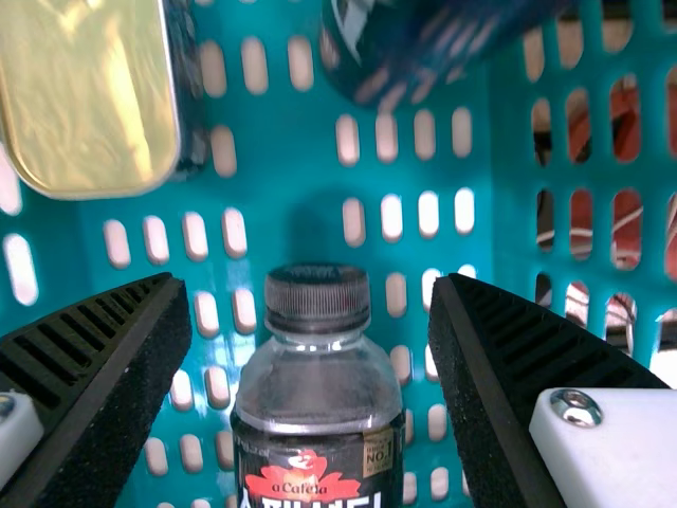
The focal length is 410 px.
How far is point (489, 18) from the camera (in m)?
0.079
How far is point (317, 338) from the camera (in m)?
0.145
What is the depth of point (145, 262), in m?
0.190
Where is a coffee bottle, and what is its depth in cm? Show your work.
Position in the image: (317, 398)
Endpoints: (239, 385), (399, 385)
Size in pixels = 399 - 239 = 160 px
True size ~ 6.0 cm
Depth = focal length * true size / size in pixels = 410 * 6.0 / 160 = 15.4 cm
